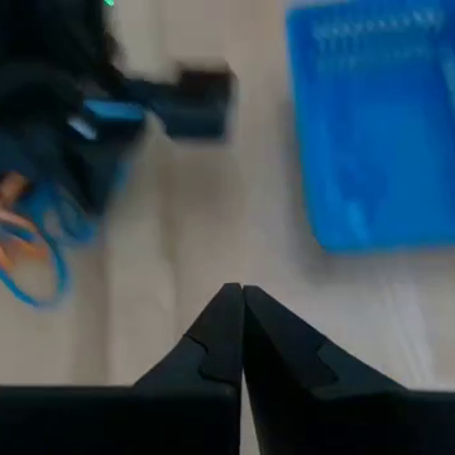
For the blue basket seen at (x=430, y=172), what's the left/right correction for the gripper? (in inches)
Right: 5.1 inches.
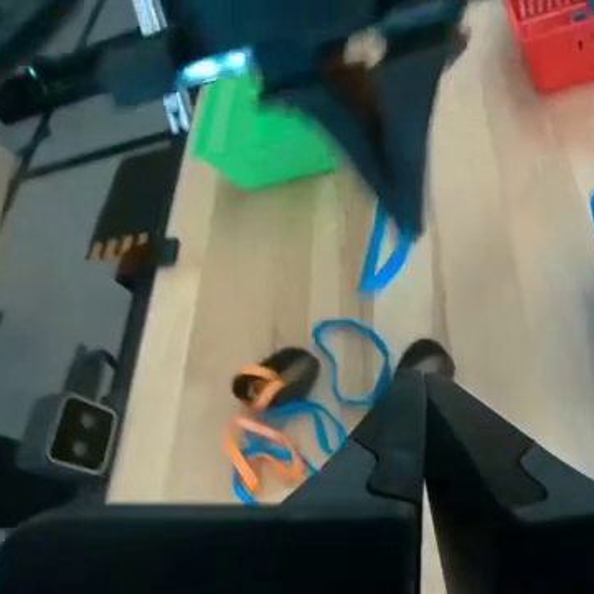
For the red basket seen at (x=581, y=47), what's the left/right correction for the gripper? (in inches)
Right: 5.0 inches.
